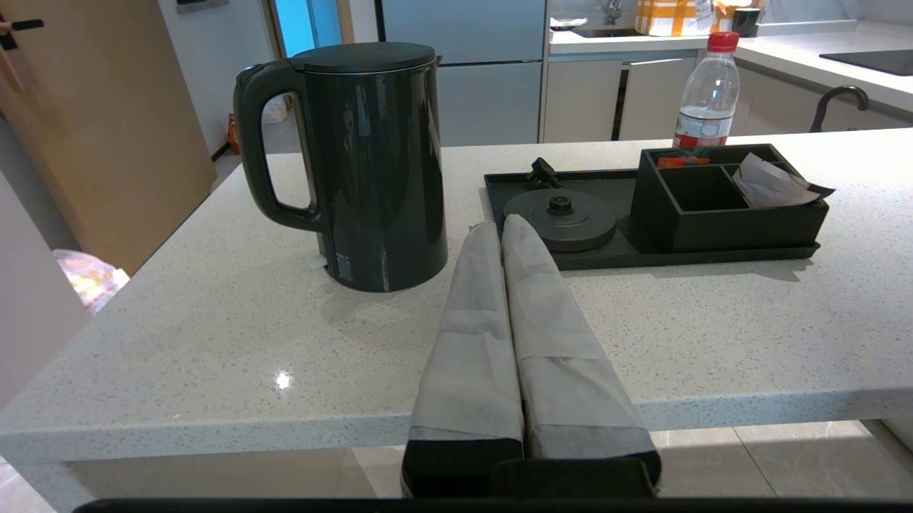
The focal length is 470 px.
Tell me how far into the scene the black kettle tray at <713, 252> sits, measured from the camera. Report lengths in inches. Looks like 20.3 in.
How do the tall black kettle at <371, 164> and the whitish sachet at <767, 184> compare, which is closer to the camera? The tall black kettle, it seems.
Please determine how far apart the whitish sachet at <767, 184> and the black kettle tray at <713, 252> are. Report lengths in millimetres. Approximately 91 mm.
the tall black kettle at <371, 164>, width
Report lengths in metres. Somewhere near 0.180 m.
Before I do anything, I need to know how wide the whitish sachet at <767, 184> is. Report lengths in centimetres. Somewhere near 4.2 cm.
